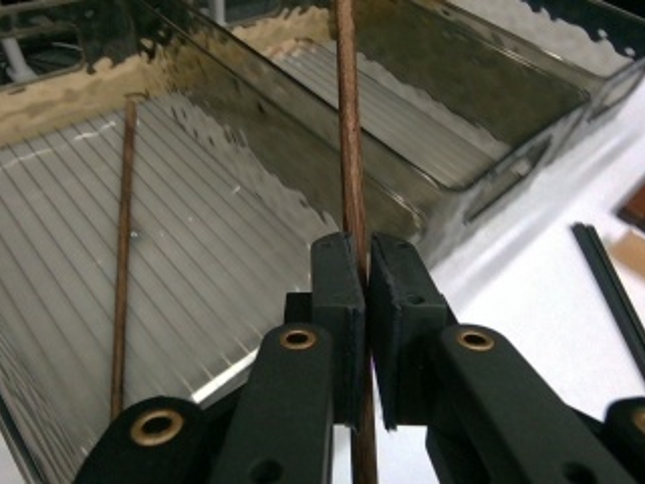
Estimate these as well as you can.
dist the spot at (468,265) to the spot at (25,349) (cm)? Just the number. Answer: 24.2
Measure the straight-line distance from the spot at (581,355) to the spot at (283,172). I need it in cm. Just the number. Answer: 19.3
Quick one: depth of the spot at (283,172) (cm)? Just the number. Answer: 24.3
